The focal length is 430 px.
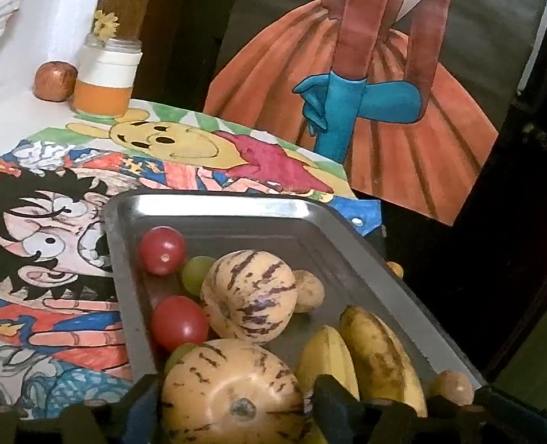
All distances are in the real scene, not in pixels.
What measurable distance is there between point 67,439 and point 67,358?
0.116 meters

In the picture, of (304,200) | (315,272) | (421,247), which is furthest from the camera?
(421,247)

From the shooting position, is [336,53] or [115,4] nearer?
[115,4]

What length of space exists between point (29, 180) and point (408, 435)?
0.338m

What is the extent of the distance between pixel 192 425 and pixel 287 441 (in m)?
0.034

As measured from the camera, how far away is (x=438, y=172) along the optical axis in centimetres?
85.8

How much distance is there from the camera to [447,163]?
849 mm

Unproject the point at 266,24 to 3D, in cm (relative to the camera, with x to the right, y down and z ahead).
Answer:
(-0.7, -37.6, 75.2)

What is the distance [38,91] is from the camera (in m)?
0.519

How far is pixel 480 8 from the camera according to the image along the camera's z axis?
0.710 m

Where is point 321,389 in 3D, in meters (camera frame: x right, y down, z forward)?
(0.015, 0.050, 0.123)

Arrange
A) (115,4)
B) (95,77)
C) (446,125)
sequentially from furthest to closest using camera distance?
1. (446,125)
2. (115,4)
3. (95,77)

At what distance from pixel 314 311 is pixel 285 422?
13.8 cm

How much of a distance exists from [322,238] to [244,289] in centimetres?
17.0

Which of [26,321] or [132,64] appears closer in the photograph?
[26,321]

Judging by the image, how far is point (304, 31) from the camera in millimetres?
755

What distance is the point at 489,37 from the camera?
2.403 ft

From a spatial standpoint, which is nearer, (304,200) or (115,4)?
(304,200)

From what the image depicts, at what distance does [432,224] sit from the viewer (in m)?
0.909

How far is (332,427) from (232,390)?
1.55 inches

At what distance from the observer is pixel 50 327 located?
188 mm

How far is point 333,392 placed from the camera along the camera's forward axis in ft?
0.388

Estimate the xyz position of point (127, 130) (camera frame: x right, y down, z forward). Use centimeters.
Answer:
(-17.8, -11.7, 50.3)
